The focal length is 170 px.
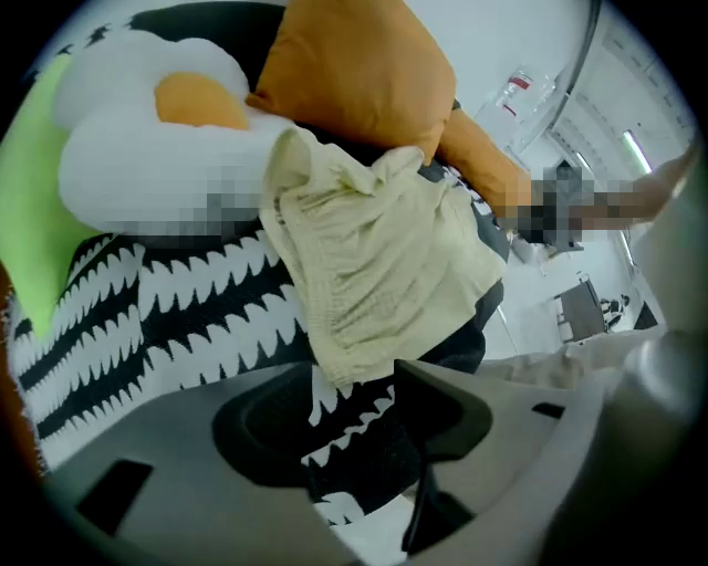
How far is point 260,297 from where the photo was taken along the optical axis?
0.131 metres

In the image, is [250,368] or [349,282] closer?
[250,368]

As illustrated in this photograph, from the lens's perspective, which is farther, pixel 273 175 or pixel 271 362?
pixel 273 175

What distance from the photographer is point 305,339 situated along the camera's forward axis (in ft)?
0.430

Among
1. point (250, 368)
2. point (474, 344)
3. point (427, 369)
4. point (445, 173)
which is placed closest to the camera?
point (427, 369)

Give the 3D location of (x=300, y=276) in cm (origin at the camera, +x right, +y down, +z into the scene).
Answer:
(-4.8, -0.3, 14.8)

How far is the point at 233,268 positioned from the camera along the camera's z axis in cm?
13.1

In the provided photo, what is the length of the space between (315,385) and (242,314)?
82 millimetres

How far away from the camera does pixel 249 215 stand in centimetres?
15.4

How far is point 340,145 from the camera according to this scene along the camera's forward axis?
0.300 meters

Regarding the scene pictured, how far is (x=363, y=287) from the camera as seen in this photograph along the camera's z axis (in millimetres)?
158

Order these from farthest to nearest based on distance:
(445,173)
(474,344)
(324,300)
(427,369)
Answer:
(445,173), (474,344), (324,300), (427,369)

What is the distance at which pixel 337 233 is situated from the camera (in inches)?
6.74

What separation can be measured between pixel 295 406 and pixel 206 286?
0.120m

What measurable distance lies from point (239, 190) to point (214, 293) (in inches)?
3.90

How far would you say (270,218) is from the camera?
0.160 meters

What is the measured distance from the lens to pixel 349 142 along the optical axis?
0.300 m

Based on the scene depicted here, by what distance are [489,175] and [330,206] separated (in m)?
0.677

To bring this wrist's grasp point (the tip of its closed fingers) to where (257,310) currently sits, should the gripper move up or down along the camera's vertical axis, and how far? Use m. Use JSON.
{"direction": "up", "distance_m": 0.029}

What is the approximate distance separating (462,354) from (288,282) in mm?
223

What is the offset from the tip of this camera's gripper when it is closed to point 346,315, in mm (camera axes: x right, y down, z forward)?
(-13, -21, 42)

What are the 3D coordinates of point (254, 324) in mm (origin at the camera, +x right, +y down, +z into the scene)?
(-78, 35, 121)

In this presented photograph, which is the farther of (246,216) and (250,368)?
(246,216)

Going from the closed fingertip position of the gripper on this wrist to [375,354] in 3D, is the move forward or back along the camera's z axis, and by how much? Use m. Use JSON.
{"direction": "forward", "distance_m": 0.025}

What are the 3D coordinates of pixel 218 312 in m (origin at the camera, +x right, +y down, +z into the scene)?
(-0.108, 0.026, 0.113)

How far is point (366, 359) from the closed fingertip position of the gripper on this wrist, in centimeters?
3.6

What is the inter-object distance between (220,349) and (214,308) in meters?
0.033
